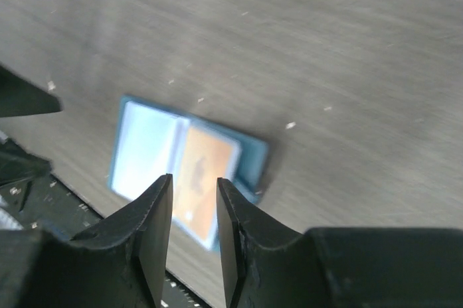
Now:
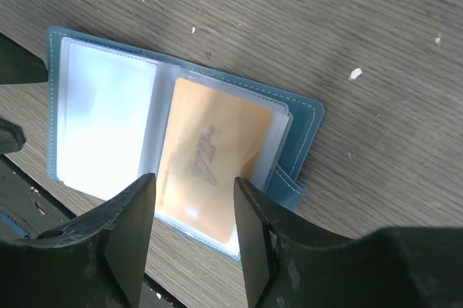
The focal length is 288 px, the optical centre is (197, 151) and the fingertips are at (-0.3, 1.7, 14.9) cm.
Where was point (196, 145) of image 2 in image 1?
[194, 168]
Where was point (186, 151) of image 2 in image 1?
[189, 172]
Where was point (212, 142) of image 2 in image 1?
[202, 166]
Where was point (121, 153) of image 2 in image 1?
[154, 173]
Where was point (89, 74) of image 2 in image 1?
[139, 125]
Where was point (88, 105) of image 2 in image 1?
[136, 144]
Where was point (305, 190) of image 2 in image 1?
[259, 196]
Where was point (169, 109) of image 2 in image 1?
[182, 146]
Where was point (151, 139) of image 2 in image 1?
[171, 164]
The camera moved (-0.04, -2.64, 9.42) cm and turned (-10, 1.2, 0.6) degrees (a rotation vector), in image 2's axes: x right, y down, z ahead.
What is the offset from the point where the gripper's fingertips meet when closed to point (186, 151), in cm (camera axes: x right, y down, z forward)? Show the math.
Same point in image 1: (189, 172)
Lens distortion: small
With the camera's turn undone = (189, 172) rotated by (10, -1.2, -0.6) degrees = (183, 122)
Disparity in y = 122 - 151 = -29 px
Pixels from centre = 122 - 151 = -29 px
Depth = (focal length * move down - pixels from centre * move ahead) / disparity = (288 * (-2.64) - (-29) * 9.42) / (-29) = (-760.32 - (-273.18)) / (-29) = -487.14 / (-29) = 16.8 cm
Right of the camera = (x - centre x) * depth / focal length = (186 - 197) * 16.8 / 288 = -0.6 cm
Down from the camera = (y - centre y) * depth / focal length = (151 - 151) * 16.8 / 288 = 0.0 cm
Offset = (right, down, depth) - fingertips = (-0.6, 0.0, 16.8) - (-0.3, 1.7, 14.9) = (-0.3, -1.7, 1.9) cm
Would closing now pinch that exact spot? no
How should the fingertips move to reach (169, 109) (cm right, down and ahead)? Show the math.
Same point in image 1: (182, 146)
Lens distortion: small
With the camera's turn undone = (182, 146) rotated by (10, -1.2, -0.6) degrees = (175, 95)
Disparity in y = 95 - 109 = -14 px
Pixels from centre = 95 - 151 = -56 px
Depth = (focal length * move down - pixels from centre * move ahead) / disparity = (288 * (-2.64) - (-56) * 9.42) / (-14) = (-760.32 - (-527.52)) / (-14) = -232.8 / (-14) = 16.6 cm
Right of the camera = (x - centre x) * depth / focal length = (169 - 197) * 16.6 / 288 = -1.6 cm
Down from the camera = (y - centre y) * depth / focal length = (109 - 151) * 16.6 / 288 = -2.4 cm
Offset = (right, down, depth) - fingertips = (-1.6, -2.4, 16.6) - (-0.3, 1.7, 14.9) = (-1.3, -4.1, 1.7) cm
Would closing now pinch that exact spot? no
